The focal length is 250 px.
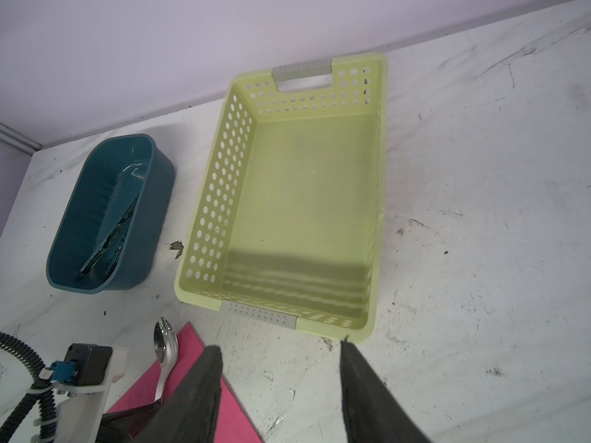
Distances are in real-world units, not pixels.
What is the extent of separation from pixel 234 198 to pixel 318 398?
256mm

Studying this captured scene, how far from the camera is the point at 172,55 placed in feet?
1.38

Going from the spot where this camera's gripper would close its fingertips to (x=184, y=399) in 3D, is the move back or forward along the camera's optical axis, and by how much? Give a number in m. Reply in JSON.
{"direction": "back", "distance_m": 0.029}

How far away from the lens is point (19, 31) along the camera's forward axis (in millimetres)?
371

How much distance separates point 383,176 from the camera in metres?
0.25

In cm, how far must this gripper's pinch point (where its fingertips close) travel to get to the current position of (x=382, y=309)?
22.3

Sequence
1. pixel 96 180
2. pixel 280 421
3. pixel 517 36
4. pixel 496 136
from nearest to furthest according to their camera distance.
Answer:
pixel 280 421 < pixel 496 136 < pixel 517 36 < pixel 96 180

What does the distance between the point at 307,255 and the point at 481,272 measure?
0.18m

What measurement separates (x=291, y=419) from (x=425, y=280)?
0.20 meters

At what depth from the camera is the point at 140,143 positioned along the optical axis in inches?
16.82

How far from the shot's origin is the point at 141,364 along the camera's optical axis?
0.34 meters

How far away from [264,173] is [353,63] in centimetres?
17.9

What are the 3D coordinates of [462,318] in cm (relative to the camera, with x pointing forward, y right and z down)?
(26.8, 16.7, 9.1)

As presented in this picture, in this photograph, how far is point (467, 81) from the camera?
0.34 meters

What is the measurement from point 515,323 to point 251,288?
278 mm

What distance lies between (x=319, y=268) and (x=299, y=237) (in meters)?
0.05

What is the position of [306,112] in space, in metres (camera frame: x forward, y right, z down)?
(0.378, 0.015, -0.157)

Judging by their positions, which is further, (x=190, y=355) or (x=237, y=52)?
(x=237, y=52)

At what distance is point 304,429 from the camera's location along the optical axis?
272mm

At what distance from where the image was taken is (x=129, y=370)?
0.34 metres

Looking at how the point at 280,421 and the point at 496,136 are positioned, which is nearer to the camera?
the point at 280,421

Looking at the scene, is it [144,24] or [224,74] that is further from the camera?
[224,74]

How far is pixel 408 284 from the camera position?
0.29 meters

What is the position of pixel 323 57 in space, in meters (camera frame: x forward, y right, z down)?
(0.435, 0.048, -0.271)

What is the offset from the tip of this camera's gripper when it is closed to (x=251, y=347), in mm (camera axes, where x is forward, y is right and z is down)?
(216, -48, 98)

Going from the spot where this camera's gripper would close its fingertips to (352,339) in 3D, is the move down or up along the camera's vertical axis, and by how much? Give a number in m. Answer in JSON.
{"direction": "down", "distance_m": 0.043}

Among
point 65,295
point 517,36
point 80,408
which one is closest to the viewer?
point 80,408
